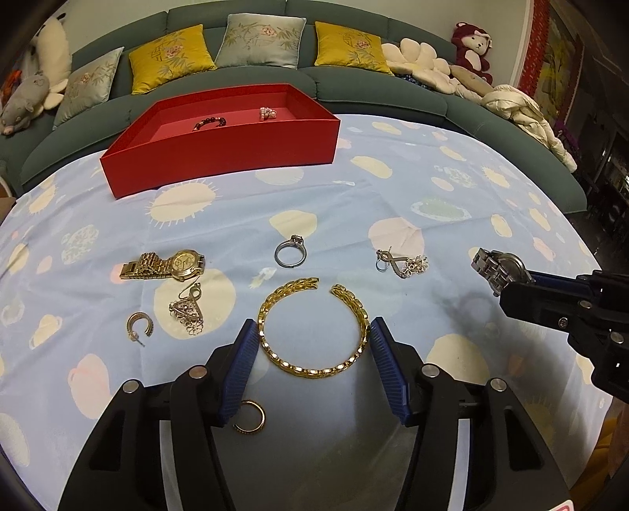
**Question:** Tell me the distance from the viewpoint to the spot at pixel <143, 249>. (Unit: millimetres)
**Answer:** About 147 millimetres from the camera.

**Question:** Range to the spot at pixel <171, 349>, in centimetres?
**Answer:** Looks like 10.9 centimetres.

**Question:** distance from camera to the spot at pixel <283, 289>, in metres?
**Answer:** It's roughly 0.140 metres from the lens.

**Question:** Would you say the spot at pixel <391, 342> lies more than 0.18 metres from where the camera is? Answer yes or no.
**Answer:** No.

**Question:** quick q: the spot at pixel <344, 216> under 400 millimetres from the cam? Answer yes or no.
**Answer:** Yes.

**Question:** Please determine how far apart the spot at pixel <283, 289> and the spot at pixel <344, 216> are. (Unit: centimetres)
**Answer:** Estimated: 8.1 centimetres.

